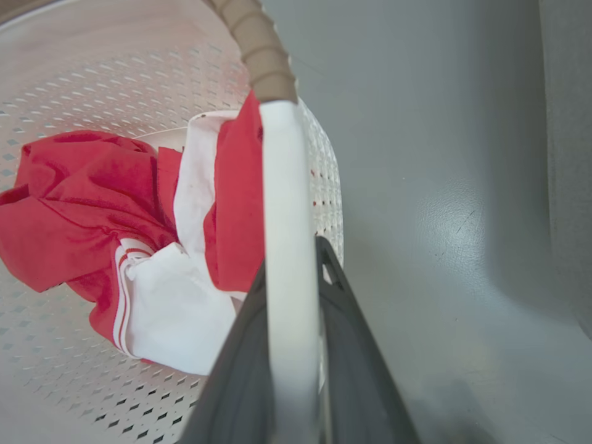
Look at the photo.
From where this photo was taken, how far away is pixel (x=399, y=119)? 34.8 cm
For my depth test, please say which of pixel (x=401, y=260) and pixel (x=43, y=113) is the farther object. pixel (x=401, y=260)
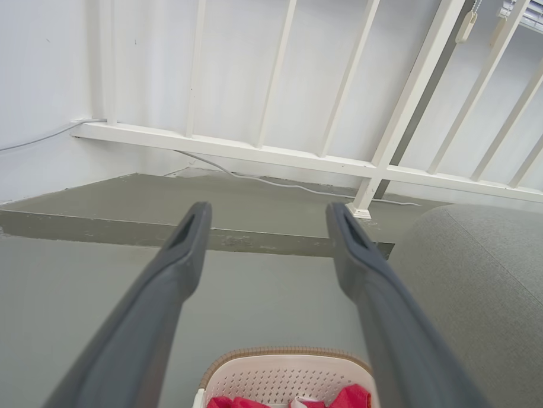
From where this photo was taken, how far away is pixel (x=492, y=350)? 43.7 cm
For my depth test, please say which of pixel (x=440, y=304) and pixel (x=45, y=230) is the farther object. pixel (x=45, y=230)
